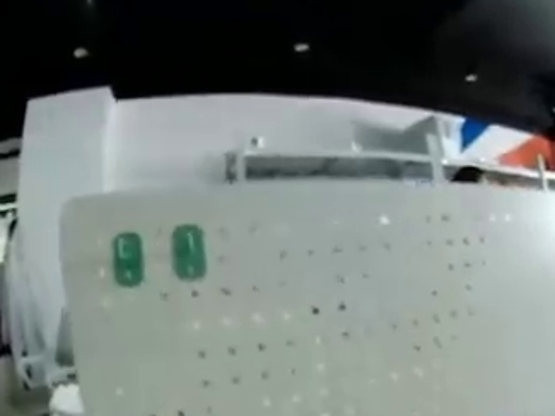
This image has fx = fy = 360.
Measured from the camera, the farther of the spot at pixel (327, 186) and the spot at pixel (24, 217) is the spot at pixel (24, 217).
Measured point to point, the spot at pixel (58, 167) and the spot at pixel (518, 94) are 4.18 meters apart.
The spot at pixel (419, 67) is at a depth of 2.74 meters.
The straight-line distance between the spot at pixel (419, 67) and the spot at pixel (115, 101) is 2.50 meters.
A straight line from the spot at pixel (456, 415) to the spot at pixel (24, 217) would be 2.79 meters long.
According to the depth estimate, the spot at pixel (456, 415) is 0.32 meters from the camera.
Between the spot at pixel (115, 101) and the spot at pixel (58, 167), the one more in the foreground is the spot at pixel (58, 167).
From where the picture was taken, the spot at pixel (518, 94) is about 3.03 meters away.
